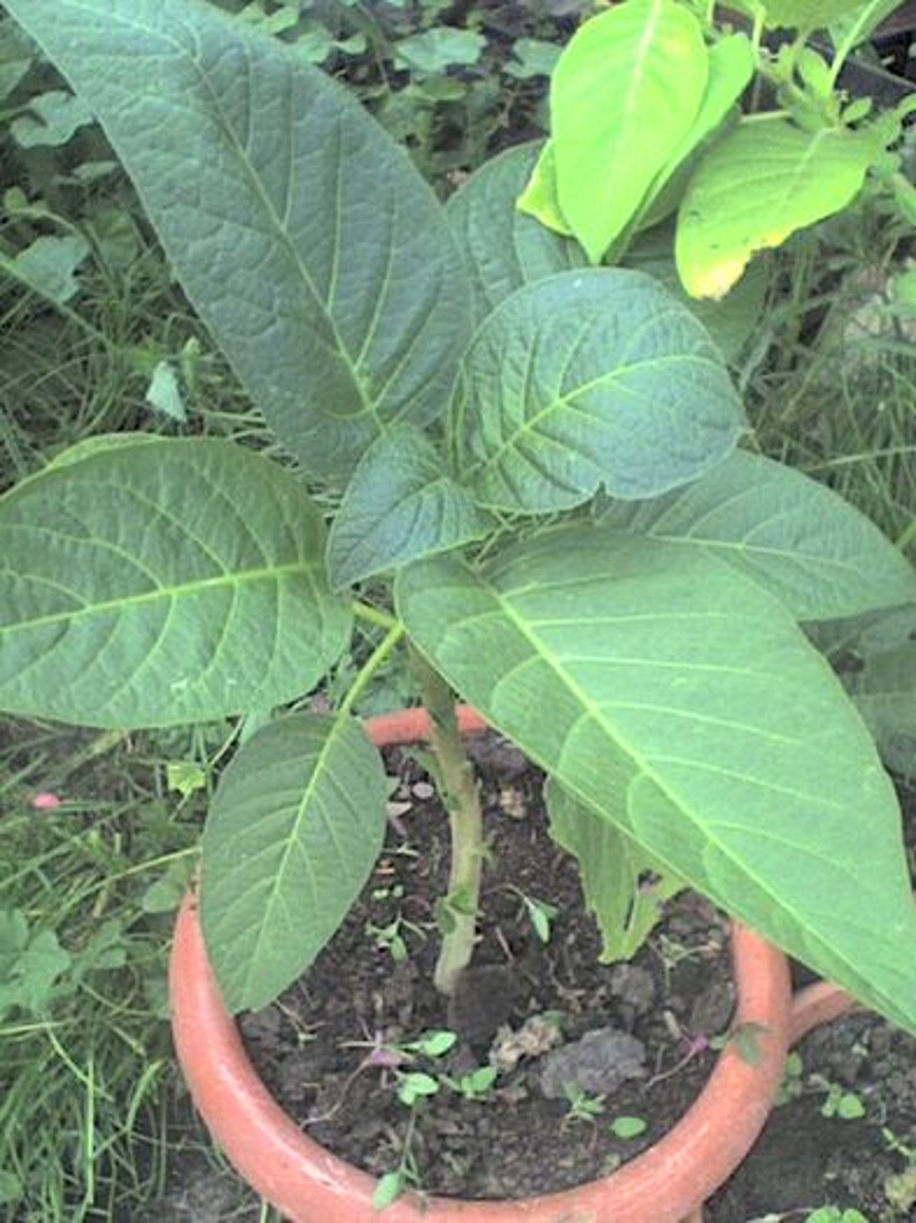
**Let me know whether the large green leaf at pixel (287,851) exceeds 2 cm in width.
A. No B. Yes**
B

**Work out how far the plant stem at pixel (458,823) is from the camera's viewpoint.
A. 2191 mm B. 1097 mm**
B

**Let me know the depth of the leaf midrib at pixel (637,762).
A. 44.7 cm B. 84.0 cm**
B

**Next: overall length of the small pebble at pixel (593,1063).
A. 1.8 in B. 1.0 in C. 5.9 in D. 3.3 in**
A

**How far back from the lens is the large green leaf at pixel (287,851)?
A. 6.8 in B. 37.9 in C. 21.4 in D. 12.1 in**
B

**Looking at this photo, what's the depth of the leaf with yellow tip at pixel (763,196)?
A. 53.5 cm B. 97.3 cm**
B

